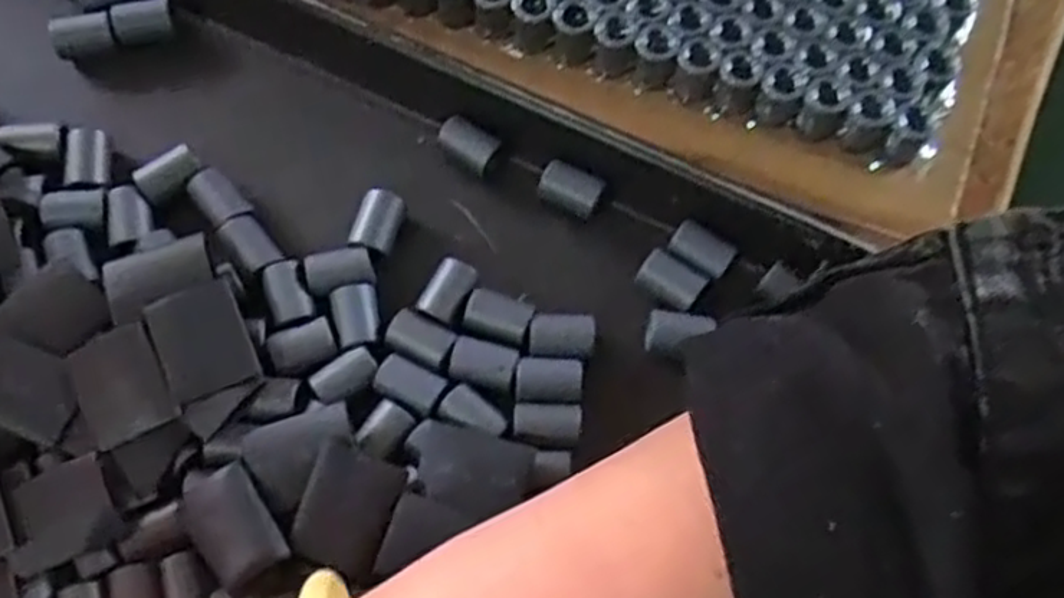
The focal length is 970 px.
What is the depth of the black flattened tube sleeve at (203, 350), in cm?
28.5
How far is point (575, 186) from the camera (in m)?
0.309
